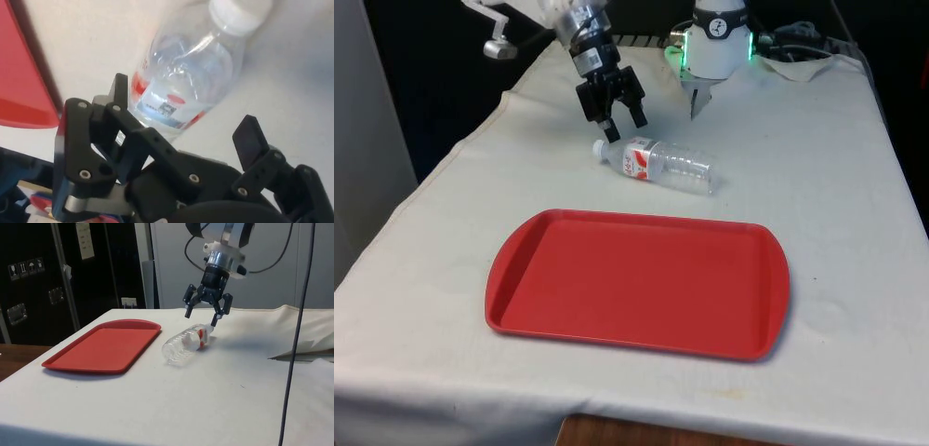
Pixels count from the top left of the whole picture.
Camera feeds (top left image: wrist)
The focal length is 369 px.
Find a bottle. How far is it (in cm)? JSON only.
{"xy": [194, 67], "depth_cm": 23.8}
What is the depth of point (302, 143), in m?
0.376
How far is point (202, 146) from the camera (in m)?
0.453
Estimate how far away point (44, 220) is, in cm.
149.9
